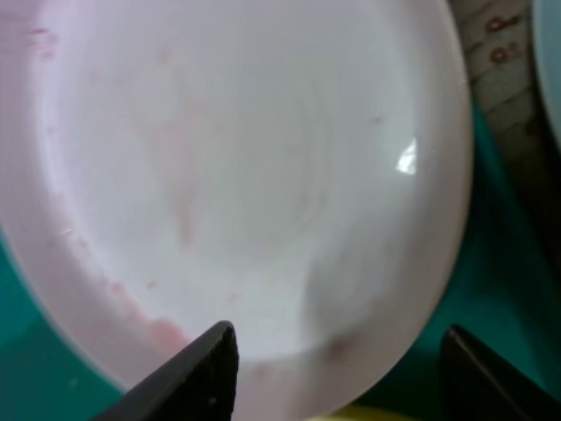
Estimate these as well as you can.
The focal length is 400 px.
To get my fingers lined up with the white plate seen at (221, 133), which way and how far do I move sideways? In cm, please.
4 cm to the left to line up with the white plate seen at (221, 133).
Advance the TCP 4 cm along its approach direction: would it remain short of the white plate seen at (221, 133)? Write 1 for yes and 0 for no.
1
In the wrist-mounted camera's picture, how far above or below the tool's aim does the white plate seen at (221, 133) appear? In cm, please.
The white plate seen at (221, 133) is 3 cm up.
